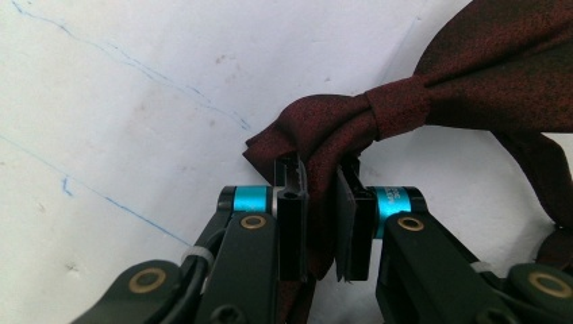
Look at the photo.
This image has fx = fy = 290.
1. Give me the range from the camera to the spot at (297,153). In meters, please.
0.091
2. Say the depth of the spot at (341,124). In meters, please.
0.084
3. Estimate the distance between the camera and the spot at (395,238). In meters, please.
0.064
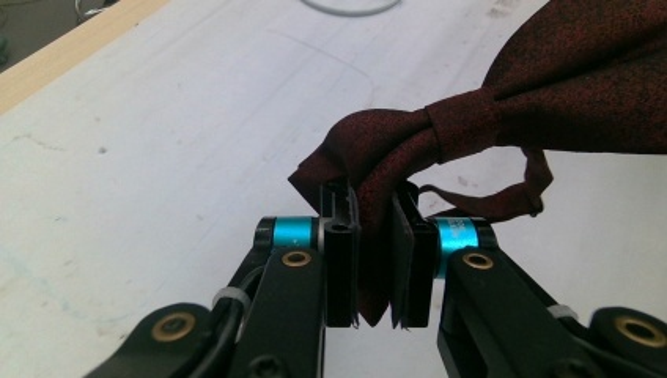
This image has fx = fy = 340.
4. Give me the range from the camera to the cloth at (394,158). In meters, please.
0.084
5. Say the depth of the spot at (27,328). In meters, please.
0.207
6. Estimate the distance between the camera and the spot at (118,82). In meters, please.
0.300
